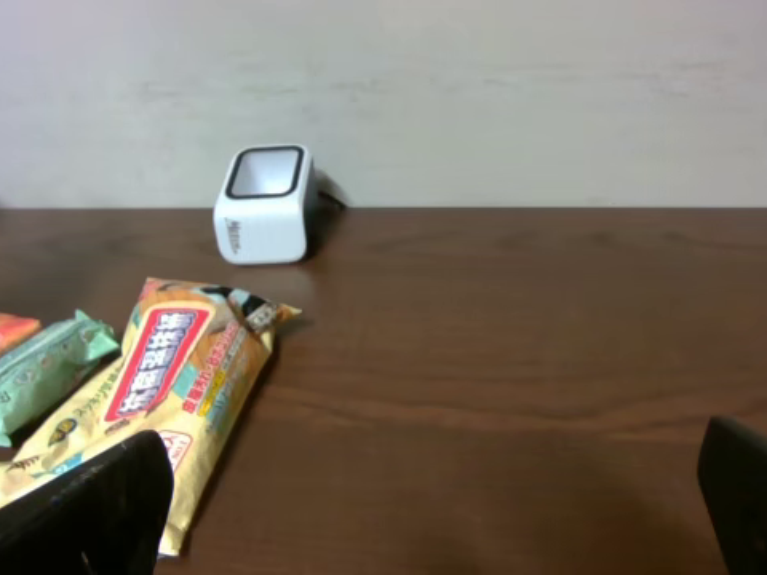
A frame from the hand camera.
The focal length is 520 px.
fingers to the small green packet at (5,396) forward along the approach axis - 18.8 centimeters
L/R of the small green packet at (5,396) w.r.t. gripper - Left
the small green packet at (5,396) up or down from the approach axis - Down
